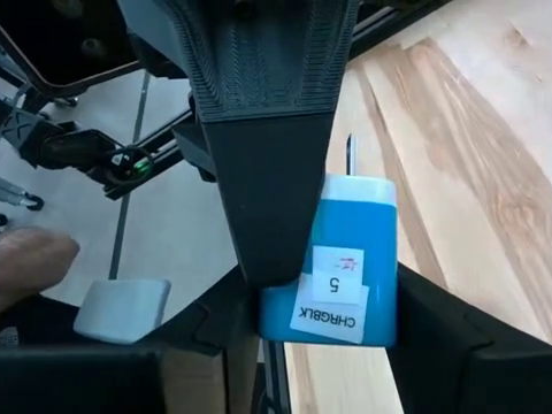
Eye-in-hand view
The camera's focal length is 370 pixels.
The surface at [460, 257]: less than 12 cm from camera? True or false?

false

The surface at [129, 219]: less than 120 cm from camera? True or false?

false

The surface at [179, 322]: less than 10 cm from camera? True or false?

true

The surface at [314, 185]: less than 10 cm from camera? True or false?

true

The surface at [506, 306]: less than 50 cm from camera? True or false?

true

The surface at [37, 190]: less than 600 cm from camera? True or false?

true

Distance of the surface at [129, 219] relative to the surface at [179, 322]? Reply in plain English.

The distance separating the surface at [179, 322] and the surface at [129, 219] is roughly 232.8 cm.

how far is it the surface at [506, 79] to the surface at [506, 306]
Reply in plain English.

The actual distance between the surface at [506, 79] and the surface at [506, 306] is close to 19.5 cm.

